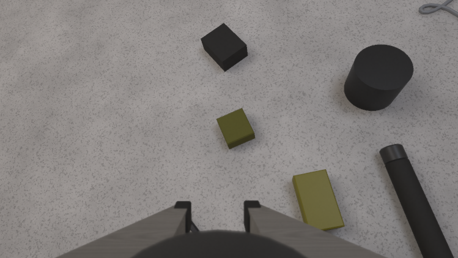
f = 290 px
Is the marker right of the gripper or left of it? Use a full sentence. With respect to the fingers, the marker is located on the right.
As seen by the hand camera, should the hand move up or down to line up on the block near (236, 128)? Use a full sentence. For pointing at the block near (236, 128), the required shift in the wrist image is up.
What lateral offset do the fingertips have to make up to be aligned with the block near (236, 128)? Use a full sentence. To line the gripper up with the block near (236, 128), it needs to move 0.5 in right.
